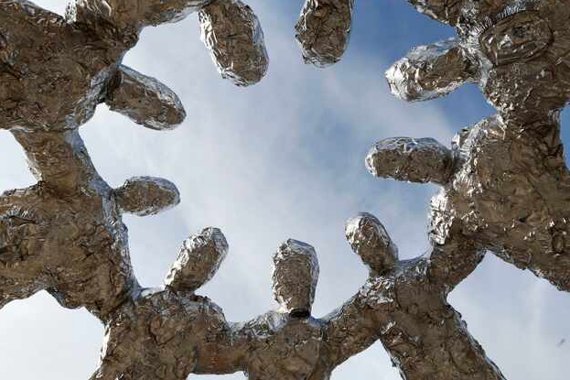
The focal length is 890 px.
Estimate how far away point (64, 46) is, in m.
3.259
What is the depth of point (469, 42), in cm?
331.6
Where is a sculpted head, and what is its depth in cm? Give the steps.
Location: (411, 160)
Endpoints: (367, 157), (454, 164)
Size in pixels = sqrt((454 - 367)^2 + (164 - 157)^2) = 87 px
Real size ≈ 35.0 cm
Distance = focal length * real size / size in pixels = 890 * 35.0 / 87 = 358.0 cm
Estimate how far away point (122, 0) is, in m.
3.186
